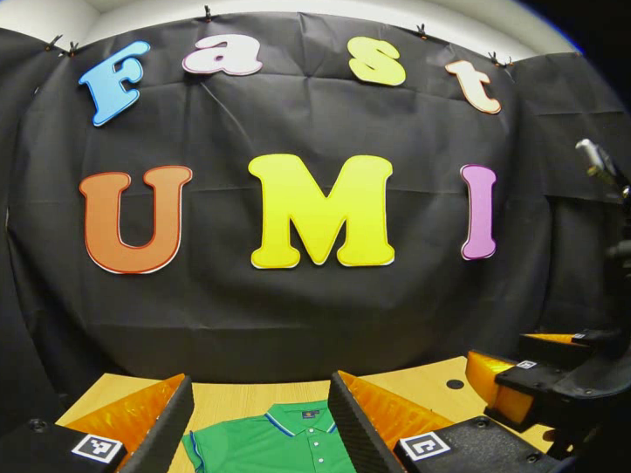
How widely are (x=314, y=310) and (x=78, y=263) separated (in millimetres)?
620

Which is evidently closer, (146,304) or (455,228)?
(146,304)

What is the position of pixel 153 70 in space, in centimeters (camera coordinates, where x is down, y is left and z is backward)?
(-61.5, 45.6, -61.2)

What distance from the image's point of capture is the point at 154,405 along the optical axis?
0.086m

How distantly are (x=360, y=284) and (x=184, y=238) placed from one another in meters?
0.428

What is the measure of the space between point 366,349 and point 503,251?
0.546m

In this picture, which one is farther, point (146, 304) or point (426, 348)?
point (426, 348)

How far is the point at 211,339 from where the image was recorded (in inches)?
22.76

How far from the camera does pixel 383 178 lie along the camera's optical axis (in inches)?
27.05

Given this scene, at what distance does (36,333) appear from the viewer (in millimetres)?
428

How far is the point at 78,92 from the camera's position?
53.2cm

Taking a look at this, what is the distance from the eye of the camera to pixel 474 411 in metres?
0.440

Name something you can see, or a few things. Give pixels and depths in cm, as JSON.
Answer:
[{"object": "wooden table", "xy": [233, 401], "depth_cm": 49.8}]

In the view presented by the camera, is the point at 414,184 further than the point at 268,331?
Yes

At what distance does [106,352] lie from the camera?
51.7 centimetres

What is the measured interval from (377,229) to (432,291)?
0.776 ft

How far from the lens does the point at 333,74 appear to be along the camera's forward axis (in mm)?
707

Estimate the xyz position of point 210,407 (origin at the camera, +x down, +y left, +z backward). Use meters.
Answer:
(0.415, 0.210, -0.458)
